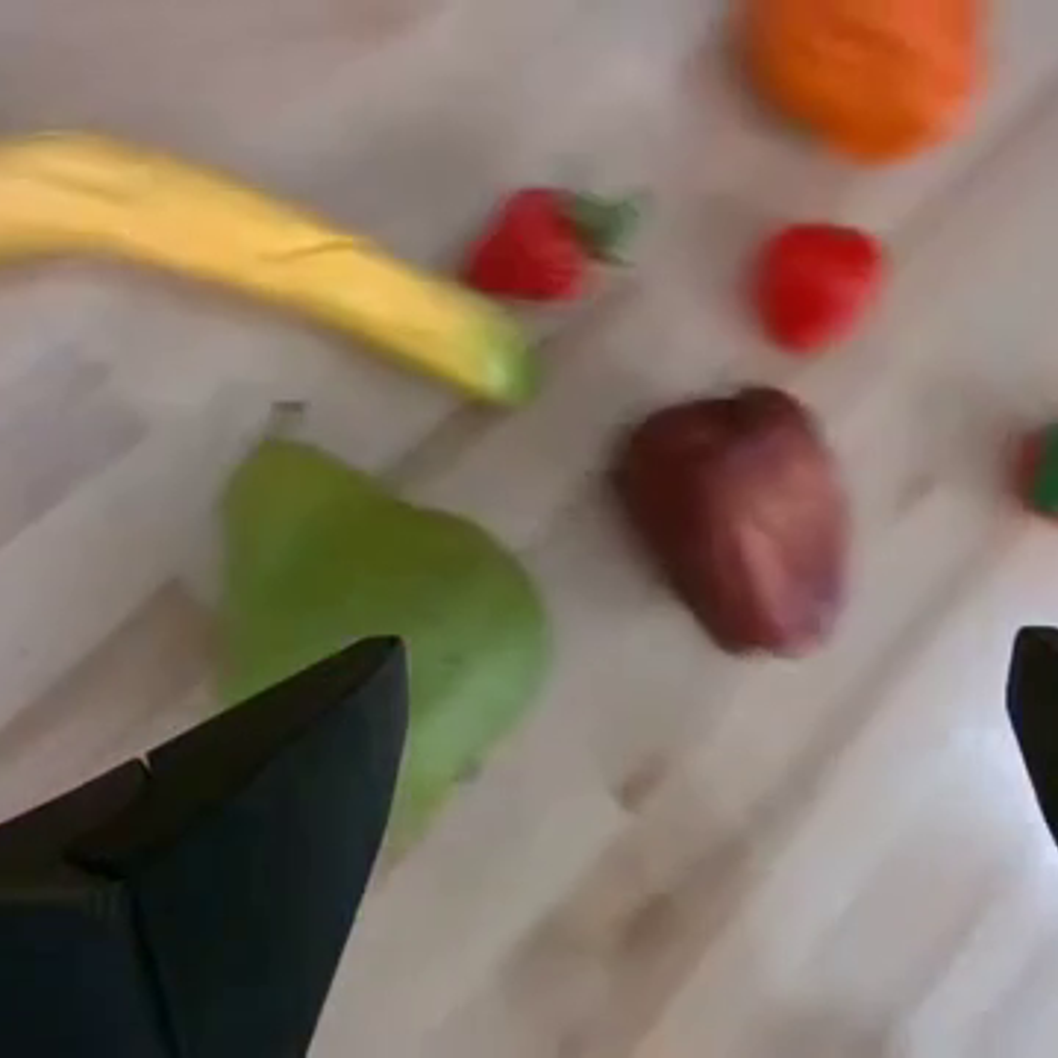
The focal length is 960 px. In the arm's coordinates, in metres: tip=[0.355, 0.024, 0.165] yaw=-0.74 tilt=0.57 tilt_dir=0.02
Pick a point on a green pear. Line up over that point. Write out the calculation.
Green pear: pixel (368, 606)
Where the gripper would land: (471, 617)
Error right in the image ~ -0.021 m
Error up in the image ~ 0.002 m
Image right, in the arm's axes = (cos(yaw), sin(yaw)) = (cos(-0.74), sin(-0.74)) = (0.738, -0.674)
Image up, in the arm's axes = (-sin(yaw), cos(yaw)) = (0.674, 0.738)
Move = error right * image right + error up * image up = -0.021 * (0.738, -0.674) + 0.002 * (0.674, 0.738) = (-0.014, 0.016) m
Target = tip + move = (0.355, 0.024) + (-0.014, 0.016) = (0.341, 0.040) m
Distance to move = sqrt((-0.014)**2 + 0.016**2) = 0.021 m
Lined up already (within 0.02 m)? 0.021 >= 0.02, so no
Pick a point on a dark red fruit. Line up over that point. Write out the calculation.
Dark red fruit: pixel (733, 515)
Where the gripper would land: (471, 617)
Error right in the image ~ 0.070 m
Error up in the image ~ 0.024 m
Image right, in the arm's axes = (cos(yaw), sin(yaw)) = (cos(-0.74), sin(-0.74)) = (0.738, -0.674)
Image up, in the arm's axes = (-sin(yaw), cos(yaw)) = (0.674, 0.738)
Move = error right * image right + error up * image up = 0.070 * (0.738, -0.674) + 0.024 * (0.674, 0.738) = (0.068, -0.029) m
Target = tip + move = (0.355, 0.024) + (0.068, -0.029) = (0.423, -0.005) m
Distance to move = sqrt(0.068**2 + (-0.029)**2) = 0.074 m
Lined up already (within 0.02 m)? 0.074 >= 0.02, so no
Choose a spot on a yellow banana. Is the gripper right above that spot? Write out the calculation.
Yellow banana: pixel (89, 227)
Where the gripper would land: (471, 617)
Error right in the image ~ -0.078 m
Error up in the image ~ 0.084 m
Image right, in the arm's axes = (cos(yaw), sin(yaw)) = (cos(-0.74), sin(-0.74)) = (0.738, -0.674)
Image up, in the arm's axes = (-sin(yaw), cos(yaw)) = (0.674, 0.738)
Move = error right * image right + error up * image up = -0.078 * (0.738, -0.674) + 0.084 * (0.674, 0.738) = (-0.001, 0.115) m
Target = tip + move = (0.355, 0.024) + (-0.001, 0.115) = (0.354, 0.139) m
Distance to move = sqrt((-0.001)**2 + 0.115**2) = 0.115 m
Lined up (within 0.02 m)? 0.115 >= 0.02, so no
